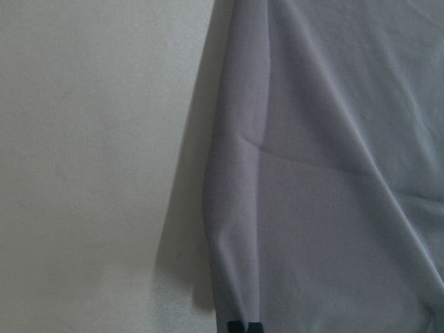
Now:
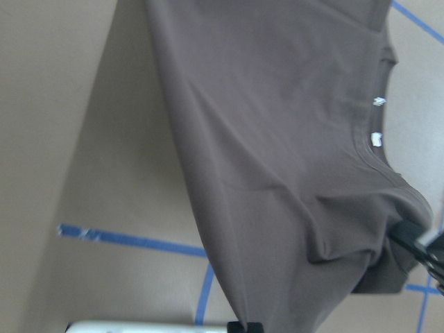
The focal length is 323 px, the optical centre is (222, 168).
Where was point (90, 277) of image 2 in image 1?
out of view
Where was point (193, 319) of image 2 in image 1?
out of view
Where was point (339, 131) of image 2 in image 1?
out of view
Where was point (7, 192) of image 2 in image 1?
out of view
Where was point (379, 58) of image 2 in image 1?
out of view
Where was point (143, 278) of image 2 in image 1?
out of view
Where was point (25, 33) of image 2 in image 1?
out of view
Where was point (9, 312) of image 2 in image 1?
out of view
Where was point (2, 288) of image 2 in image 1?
out of view
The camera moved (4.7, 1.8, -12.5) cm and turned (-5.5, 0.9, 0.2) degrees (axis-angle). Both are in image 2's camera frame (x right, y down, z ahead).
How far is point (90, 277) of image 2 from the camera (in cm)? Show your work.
Match in image 1: out of view, so can't triangulate
Depth by eye ≈ 28.9 cm
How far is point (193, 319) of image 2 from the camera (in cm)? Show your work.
Match in image 1: out of view, so can't triangulate
Depth by eye ≈ 33.2 cm
